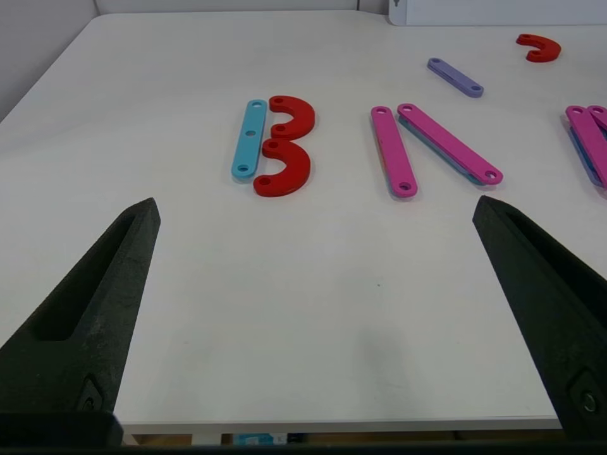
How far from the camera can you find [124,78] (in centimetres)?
46.0

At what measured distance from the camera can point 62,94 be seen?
1.442 ft

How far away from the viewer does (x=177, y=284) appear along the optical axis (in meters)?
0.27

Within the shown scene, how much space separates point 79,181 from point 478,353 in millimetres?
326

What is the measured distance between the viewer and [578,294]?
89mm

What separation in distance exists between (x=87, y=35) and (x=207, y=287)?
48.1 cm

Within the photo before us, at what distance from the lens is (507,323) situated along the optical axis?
0.25 metres

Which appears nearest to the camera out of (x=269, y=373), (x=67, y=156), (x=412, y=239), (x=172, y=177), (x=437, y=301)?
(x=269, y=373)

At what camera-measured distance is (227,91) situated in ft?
1.43

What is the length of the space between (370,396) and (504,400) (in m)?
0.07

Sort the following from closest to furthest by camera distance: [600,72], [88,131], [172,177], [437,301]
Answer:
[437,301], [172,177], [88,131], [600,72]

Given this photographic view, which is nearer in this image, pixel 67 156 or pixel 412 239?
pixel 412 239

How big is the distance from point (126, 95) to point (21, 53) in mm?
142

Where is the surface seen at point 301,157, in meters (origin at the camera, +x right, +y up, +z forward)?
(-0.002, 0.059, 0.345)

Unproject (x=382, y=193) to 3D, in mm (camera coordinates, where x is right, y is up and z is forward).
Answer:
(62, 27, 324)

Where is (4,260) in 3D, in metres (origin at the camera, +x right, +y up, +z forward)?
(-0.212, -0.024, 0.279)

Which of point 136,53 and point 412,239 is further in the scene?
point 136,53

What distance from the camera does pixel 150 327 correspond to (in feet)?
0.80

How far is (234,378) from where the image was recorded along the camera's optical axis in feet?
0.74

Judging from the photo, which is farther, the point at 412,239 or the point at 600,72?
the point at 600,72

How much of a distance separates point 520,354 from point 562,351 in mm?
170

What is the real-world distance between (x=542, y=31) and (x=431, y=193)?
0.37 metres

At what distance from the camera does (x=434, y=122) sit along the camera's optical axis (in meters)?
0.37
